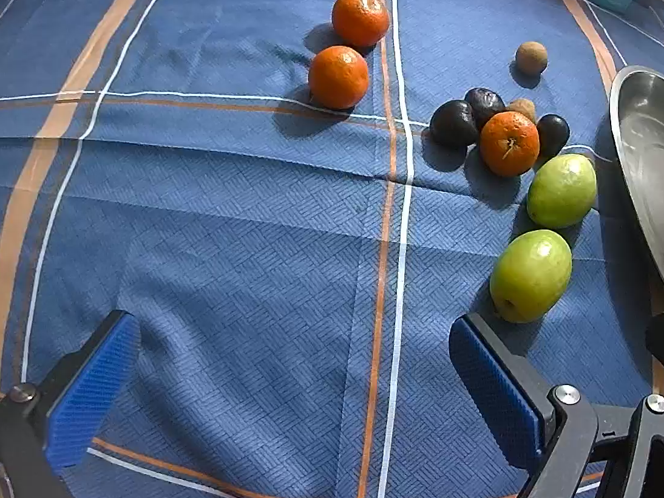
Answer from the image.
Would it be wrong to deny that the green fruit at [528, 279] is to the right of the orange at [337, 73], from the camera's perspective?
Answer:
yes
Which side of the green fruit at [528, 279] needs a block so the orange at [337, 73] can't slide sideways into it, left or right, from the camera's view?
Answer:
left
